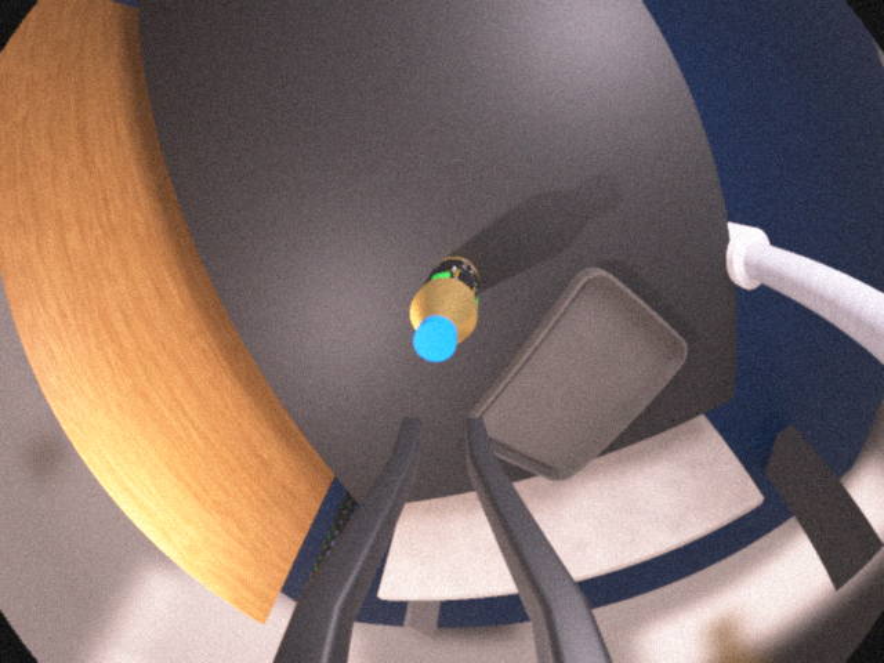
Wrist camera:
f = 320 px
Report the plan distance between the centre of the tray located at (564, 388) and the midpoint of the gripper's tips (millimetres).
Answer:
Roughly 222 mm.
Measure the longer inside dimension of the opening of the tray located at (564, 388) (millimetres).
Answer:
Roughly 293 mm.
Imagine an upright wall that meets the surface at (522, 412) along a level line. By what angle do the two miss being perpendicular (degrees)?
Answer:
Roughly 0 deg.
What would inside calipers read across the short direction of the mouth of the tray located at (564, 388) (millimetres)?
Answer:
Roughly 201 mm.
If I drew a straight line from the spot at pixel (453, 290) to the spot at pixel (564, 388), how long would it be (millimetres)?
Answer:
Roughly 260 mm.
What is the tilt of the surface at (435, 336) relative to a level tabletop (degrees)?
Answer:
Roughly 0 deg.
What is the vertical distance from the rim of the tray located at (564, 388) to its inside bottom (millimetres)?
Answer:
Roughly 21 mm.
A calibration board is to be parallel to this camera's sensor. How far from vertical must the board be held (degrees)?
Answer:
Roughly 66 deg.
